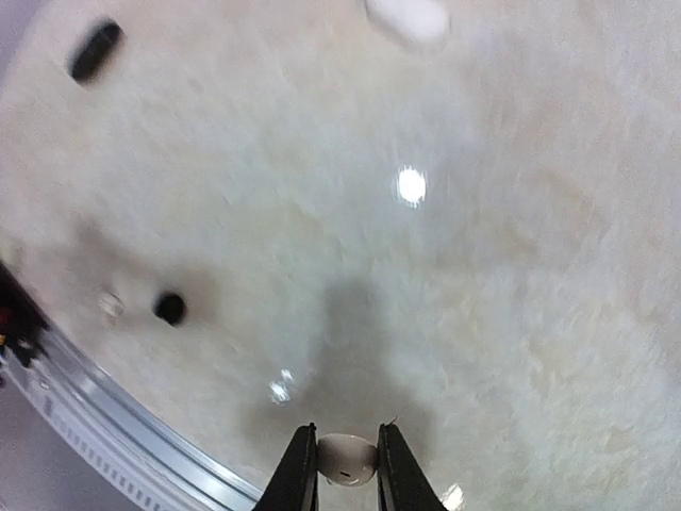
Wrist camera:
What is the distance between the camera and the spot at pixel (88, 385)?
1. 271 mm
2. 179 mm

1

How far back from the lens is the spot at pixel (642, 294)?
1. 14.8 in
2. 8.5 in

2

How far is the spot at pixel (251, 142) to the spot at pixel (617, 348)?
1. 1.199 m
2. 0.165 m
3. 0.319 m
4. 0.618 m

3

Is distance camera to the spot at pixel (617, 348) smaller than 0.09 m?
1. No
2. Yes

1

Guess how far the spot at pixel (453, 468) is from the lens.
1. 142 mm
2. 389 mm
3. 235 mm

3

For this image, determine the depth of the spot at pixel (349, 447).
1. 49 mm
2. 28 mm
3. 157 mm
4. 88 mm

4

